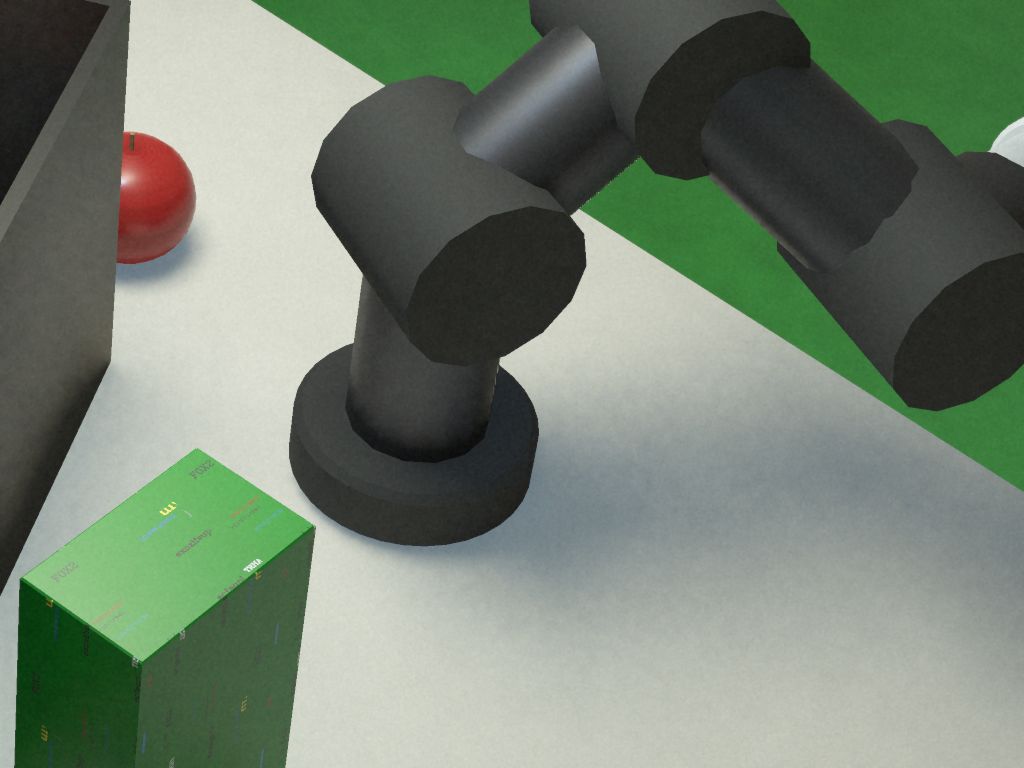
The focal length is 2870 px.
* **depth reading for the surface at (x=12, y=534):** 1.3 m
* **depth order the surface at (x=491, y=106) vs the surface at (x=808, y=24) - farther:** the surface at (x=808, y=24)
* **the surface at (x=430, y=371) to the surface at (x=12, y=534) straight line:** 0.2 m
